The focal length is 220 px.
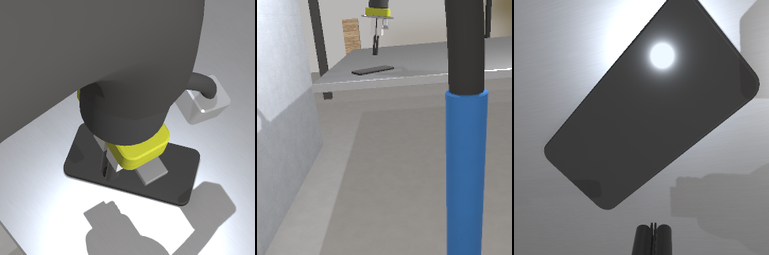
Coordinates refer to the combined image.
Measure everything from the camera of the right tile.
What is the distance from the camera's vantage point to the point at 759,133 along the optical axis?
13.9 cm

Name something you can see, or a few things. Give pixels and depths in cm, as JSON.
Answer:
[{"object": "phone", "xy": [653, 103], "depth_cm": 14.4}]

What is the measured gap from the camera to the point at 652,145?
0.499 ft

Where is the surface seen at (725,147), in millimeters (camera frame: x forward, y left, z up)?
(147, -58, -15)

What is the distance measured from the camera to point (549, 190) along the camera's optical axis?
7.81 inches

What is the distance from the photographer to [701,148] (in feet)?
0.498

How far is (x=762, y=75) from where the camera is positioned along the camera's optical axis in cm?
13.0

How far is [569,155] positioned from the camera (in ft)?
0.564

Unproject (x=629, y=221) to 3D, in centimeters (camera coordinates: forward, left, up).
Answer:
(18.6, 1.0, -8.3)

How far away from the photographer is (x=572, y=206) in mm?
197

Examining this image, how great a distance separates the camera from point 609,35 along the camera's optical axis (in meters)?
0.148
